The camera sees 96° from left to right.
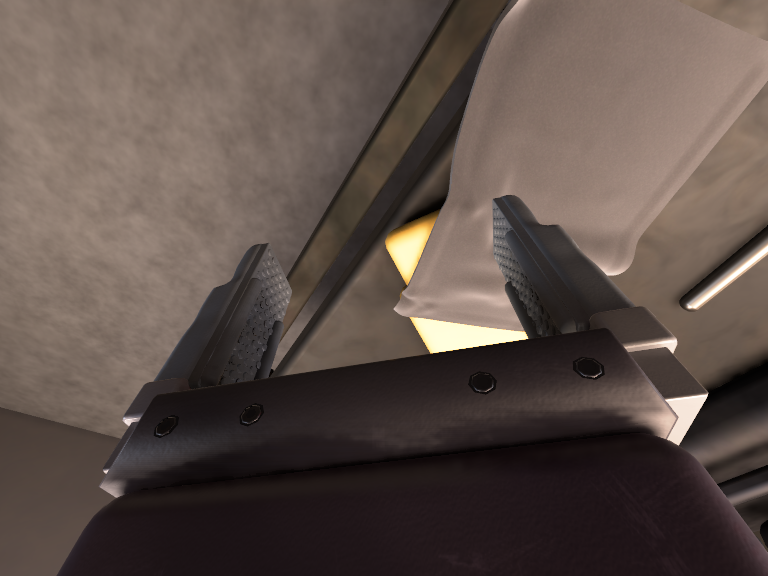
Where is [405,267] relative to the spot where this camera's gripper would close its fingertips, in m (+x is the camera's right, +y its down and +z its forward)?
(0.023, -0.004, 0.210)

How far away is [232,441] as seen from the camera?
0.201 ft

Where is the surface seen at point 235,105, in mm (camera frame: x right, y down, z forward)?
(-439, -540, 1017)

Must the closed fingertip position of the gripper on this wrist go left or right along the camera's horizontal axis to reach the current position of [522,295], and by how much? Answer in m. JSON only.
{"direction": "right", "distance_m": 0.048}

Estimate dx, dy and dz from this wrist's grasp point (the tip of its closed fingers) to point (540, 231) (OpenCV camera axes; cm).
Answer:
(5.1, -0.1, -4.2)

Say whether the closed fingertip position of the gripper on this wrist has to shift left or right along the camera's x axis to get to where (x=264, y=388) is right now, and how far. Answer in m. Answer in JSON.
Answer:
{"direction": "left", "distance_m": 0.024}

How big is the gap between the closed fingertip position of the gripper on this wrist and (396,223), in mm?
226

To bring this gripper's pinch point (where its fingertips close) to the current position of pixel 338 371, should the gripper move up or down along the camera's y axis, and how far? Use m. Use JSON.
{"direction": "down", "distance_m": 0.034}

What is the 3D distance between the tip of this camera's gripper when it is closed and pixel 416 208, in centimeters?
22.1

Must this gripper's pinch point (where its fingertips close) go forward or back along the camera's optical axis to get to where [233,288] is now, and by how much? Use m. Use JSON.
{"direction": "back", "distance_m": 0.030}

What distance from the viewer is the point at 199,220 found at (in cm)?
123.5

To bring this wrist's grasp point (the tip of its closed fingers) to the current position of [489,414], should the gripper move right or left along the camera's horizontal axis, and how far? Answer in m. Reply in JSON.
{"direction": "right", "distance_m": 0.017}

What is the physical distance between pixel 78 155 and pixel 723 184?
1549 millimetres

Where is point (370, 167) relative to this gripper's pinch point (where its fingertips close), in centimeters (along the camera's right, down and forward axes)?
(-1.3, -9.7, 17.2)

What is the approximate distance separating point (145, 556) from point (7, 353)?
2.375m

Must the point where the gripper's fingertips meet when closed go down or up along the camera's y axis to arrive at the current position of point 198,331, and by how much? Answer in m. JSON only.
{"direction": "down", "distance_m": 0.031}

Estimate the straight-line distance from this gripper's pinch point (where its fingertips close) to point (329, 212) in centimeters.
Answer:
21.6

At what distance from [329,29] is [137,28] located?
1.658 feet

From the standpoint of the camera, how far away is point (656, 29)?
0.884 feet

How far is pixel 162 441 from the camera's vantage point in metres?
0.064
